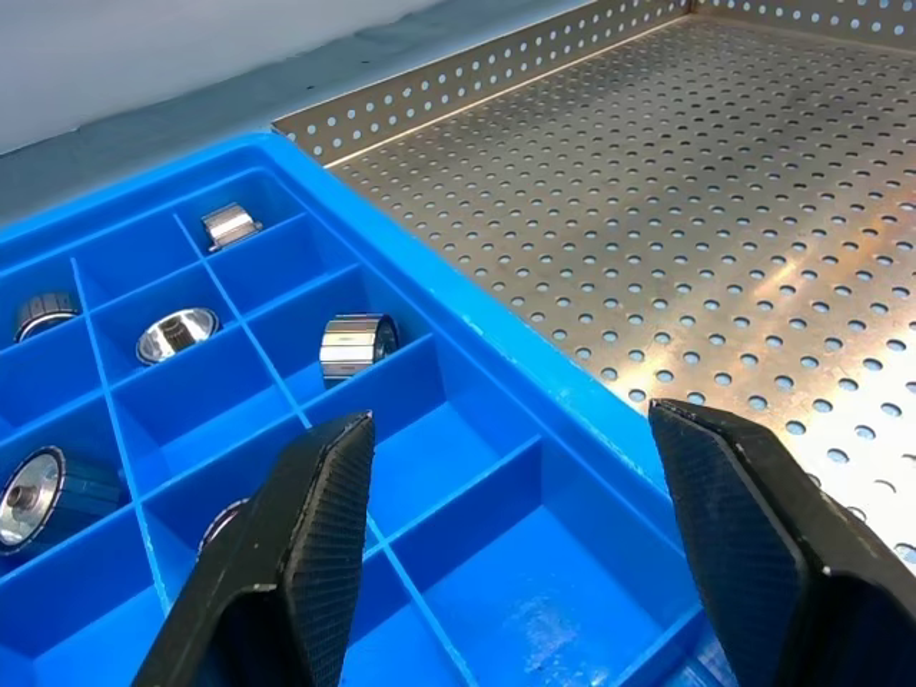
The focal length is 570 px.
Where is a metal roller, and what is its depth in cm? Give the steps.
Position in the image: (358, 342)
Edges: (320, 358), (392, 322)
Size in pixels = sqrt((392 - 320)**2 + (358 - 322)**2) = 80 px
Real size ~ 3.1 cm
Depth = focal length * real size / size in pixels = 570 * 3.1 / 80 = 22.1 cm
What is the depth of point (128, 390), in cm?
20.1
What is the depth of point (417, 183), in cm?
35.6
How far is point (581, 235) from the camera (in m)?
0.295
